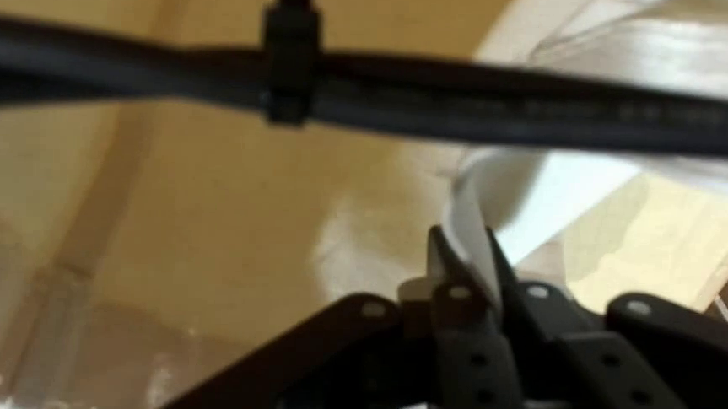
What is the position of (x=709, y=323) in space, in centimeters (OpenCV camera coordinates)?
(6.6, 2.3, 11.9)

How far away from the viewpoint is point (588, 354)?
101 mm

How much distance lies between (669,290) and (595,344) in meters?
0.505

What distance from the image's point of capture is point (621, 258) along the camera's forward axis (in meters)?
0.525

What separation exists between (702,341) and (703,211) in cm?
42.5

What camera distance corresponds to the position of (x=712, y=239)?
1.660ft

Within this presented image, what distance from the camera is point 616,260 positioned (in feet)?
1.722

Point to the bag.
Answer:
[231, 202]

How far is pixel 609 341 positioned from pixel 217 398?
65 mm

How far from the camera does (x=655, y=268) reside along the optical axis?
1.745 feet

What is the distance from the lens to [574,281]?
1.790ft

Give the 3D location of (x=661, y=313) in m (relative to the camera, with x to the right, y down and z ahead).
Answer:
(0.057, 0.021, 0.120)

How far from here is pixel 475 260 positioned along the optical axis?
14.6 centimetres

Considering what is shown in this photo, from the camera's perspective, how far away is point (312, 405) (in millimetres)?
103
